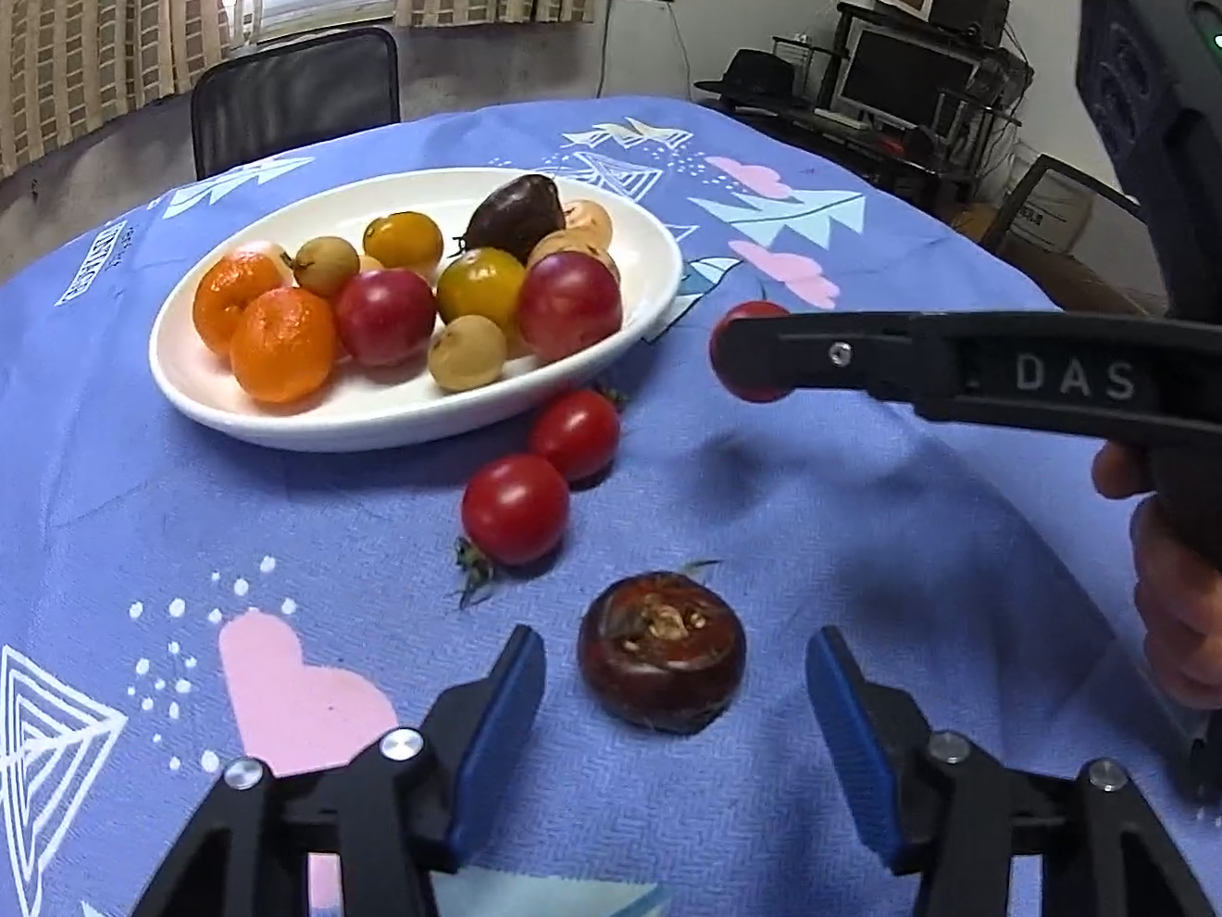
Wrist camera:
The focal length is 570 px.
Q1. I'd like to know the width of the dark brown round fruit at (663, 650).
A1. The dark brown round fruit at (663, 650): about 4.0 centimetres.

Q2. Any idea how far the tomato at (761, 395) is from the dark brown round fruit at (663, 650)?
A2. About 6.7 centimetres, straight-line.

